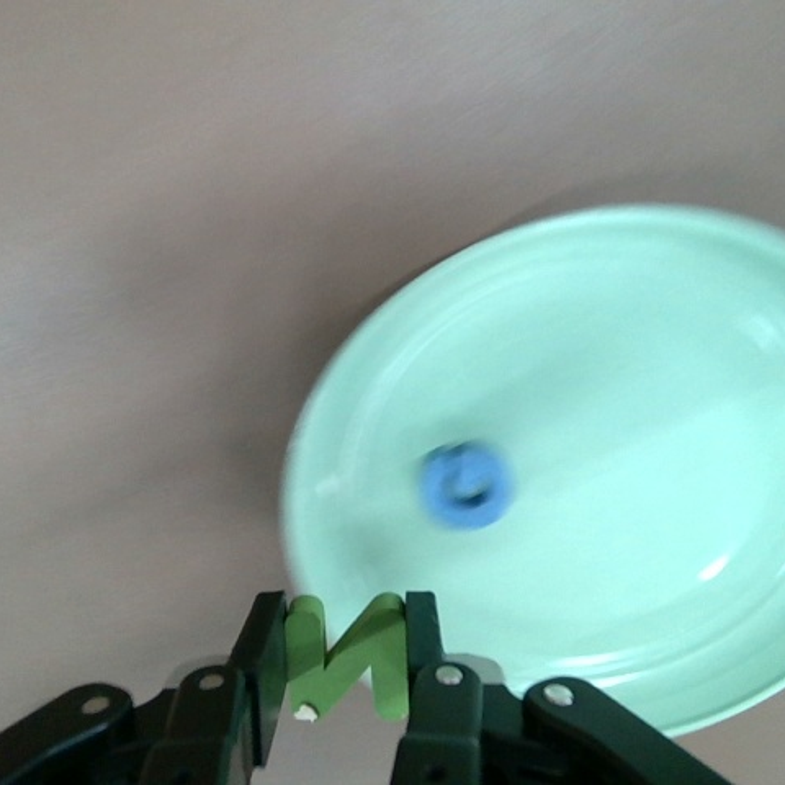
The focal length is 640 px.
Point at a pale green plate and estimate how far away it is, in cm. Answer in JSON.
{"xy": [676, 538], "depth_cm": 22.8}
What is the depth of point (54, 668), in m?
0.270
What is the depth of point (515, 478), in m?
0.222
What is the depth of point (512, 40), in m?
0.174
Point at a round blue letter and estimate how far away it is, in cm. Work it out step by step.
Pixel: (465, 486)
Edge pixels: (422, 494), (508, 479)
Size in the image = sqrt((508 - 422)^2 + (494 - 479)^2) = 87 px
Actual size: about 3.0 cm
Distance from the camera = focal length * actual size / size in the image = 640 * 3.0 / 87 = 22.1 cm
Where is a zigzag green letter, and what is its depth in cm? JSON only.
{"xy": [347, 658], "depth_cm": 14.9}
